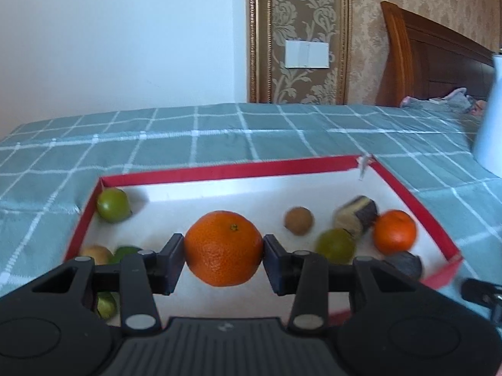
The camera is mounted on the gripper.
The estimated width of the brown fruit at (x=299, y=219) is 2.7 cm.
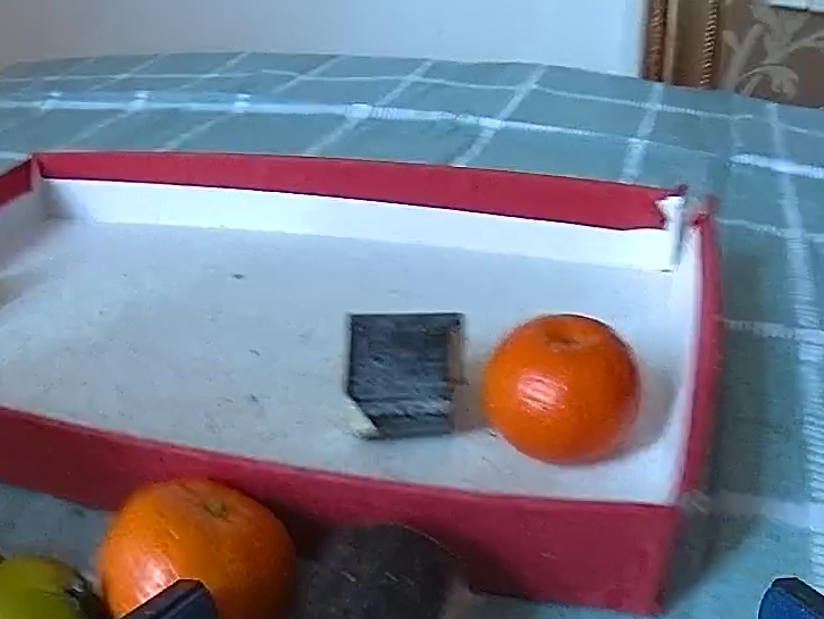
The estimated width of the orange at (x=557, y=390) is 4.3 cm.
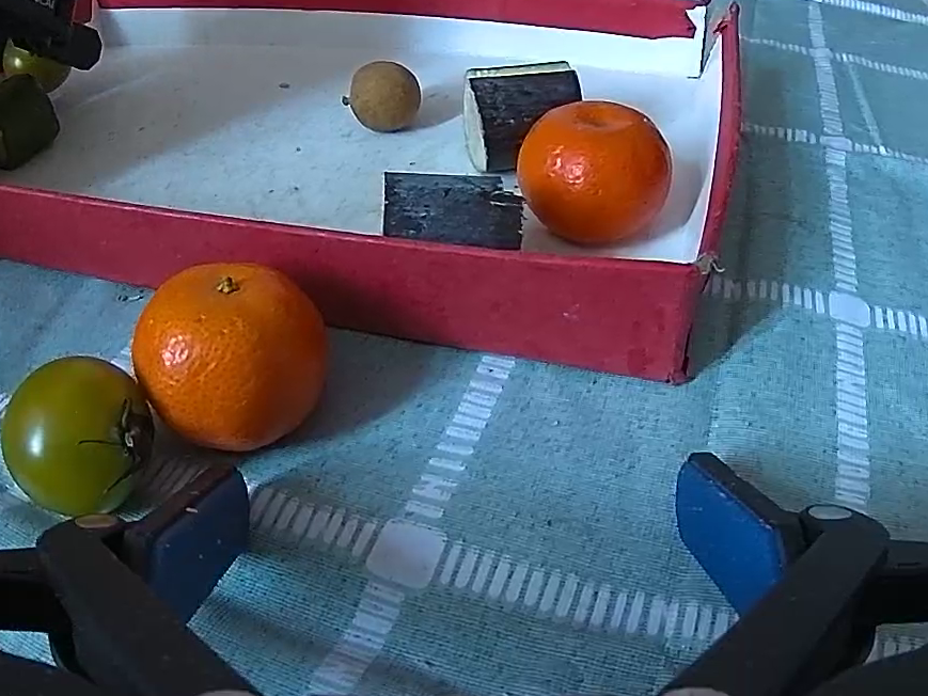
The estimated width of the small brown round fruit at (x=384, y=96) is 2.6 cm.
